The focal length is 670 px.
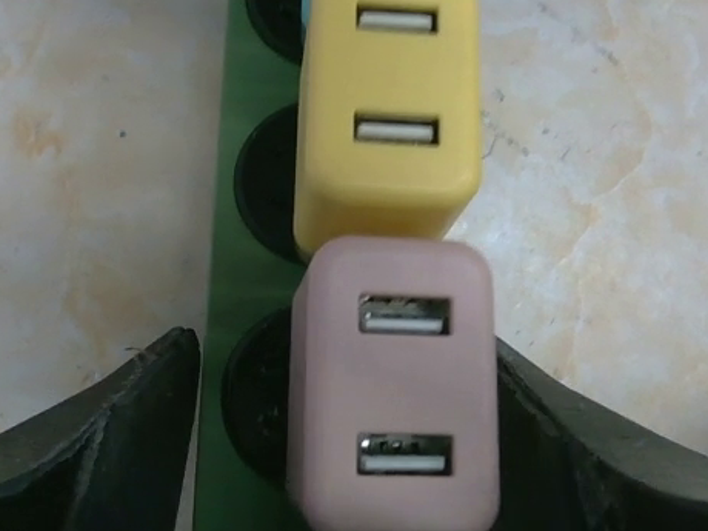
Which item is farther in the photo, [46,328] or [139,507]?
[46,328]

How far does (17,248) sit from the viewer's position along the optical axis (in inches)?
6.30

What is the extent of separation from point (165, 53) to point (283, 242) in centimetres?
7.5

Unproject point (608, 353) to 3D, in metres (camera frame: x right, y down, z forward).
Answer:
(0.064, 0.022, 0.171)

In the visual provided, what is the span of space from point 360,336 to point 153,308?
0.09m

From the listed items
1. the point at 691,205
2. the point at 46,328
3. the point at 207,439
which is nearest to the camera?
the point at 207,439

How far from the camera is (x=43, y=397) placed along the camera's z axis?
0.15 metres

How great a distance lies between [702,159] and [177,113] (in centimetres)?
14.3

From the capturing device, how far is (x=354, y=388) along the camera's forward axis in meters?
0.09

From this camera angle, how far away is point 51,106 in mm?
169

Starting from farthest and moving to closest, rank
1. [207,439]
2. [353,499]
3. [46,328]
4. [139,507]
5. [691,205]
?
[691,205]
[46,328]
[207,439]
[139,507]
[353,499]

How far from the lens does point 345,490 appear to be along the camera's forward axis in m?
0.09

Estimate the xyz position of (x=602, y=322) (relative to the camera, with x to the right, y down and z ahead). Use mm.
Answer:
(63, 15, 172)

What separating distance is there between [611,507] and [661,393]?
0.354 ft

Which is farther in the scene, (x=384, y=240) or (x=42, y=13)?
(x=42, y=13)

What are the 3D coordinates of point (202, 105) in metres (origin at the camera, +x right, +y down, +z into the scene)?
(-0.040, -0.042, 0.173)

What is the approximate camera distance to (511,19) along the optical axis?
0.19m

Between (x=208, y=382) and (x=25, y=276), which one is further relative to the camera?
(x=25, y=276)

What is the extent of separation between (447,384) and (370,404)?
0.01 m

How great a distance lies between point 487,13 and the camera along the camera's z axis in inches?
7.42

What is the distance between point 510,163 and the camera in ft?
0.59

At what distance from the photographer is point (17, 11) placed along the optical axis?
0.568 feet

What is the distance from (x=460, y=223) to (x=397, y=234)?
7.6 centimetres
